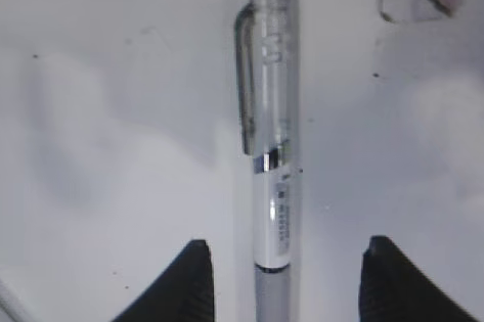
Hey, is the white-and-grey pen located at (271, 178) within 2 cm of your fingertips right now? no
